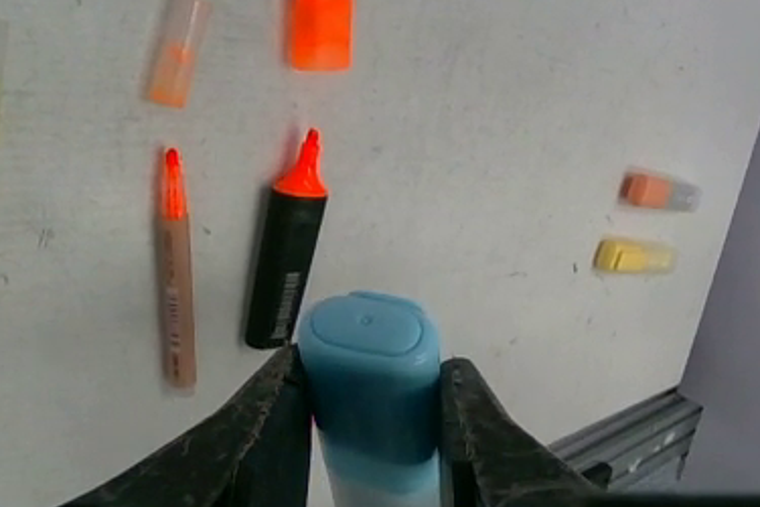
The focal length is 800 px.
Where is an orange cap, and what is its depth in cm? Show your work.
Pixel: (321, 15)
Edges: (288, 29), (351, 29)
Size in pixels = 351 − 288 = 63 px
Actual size ≈ 2.6 cm
Distance = focal length × actual size / size in pixels = 800 × 2.6 / 63 = 33.0 cm
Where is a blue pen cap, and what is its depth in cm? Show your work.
Pixel: (369, 345)
Edges: (368, 293), (368, 457)
Size in pixels = 457 − 293 = 164 px
Actual size ≈ 3.0 cm
Distance = focal length × actual size / size in pixels = 800 × 3.0 / 164 = 14.6 cm
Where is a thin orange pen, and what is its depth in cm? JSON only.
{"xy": [171, 224], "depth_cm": 30.2}
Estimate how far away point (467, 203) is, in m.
0.446
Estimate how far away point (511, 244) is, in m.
0.492
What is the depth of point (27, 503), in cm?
30.9
